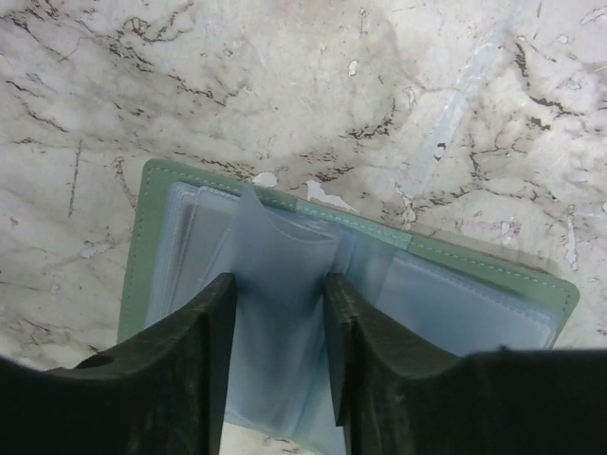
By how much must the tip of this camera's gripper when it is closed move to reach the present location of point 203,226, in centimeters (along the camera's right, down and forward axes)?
(-3.0, -2.0, 0.8)

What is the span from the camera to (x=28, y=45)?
15.1 centimetres

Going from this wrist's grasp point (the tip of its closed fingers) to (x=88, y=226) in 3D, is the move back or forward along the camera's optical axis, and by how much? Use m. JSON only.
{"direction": "forward", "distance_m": 0.019}

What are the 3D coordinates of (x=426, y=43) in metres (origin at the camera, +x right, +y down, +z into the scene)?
(0.040, -0.059, 0.133)

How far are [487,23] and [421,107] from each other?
3.1 centimetres

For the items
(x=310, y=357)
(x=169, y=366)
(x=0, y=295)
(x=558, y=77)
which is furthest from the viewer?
(x=0, y=295)

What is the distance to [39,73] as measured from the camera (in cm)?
15.4

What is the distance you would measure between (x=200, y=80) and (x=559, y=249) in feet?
0.46

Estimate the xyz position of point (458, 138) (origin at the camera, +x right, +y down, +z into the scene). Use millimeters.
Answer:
(52, -30, 139)

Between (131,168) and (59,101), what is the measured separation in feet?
0.12

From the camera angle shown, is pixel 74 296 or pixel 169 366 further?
pixel 74 296

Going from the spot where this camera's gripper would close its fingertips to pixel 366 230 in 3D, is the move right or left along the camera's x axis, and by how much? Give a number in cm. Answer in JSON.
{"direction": "right", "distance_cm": 3.1}

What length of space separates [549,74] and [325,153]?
2.96 inches

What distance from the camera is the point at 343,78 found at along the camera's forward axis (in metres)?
0.14

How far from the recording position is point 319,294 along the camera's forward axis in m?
0.15

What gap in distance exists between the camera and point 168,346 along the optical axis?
8.0 cm

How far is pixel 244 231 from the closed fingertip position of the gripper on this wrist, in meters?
0.02

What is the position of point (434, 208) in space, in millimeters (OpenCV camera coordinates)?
(46, -7, 146)

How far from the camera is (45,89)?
15.5 centimetres

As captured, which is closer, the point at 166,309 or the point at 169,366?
the point at 169,366

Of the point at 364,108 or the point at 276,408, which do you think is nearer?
the point at 364,108

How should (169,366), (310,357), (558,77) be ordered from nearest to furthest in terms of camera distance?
(169,366) → (558,77) → (310,357)

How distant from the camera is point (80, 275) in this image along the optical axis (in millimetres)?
175

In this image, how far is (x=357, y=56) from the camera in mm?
136

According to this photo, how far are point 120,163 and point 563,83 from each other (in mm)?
157

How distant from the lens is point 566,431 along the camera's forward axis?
1.17 inches

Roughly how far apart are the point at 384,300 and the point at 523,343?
52 millimetres
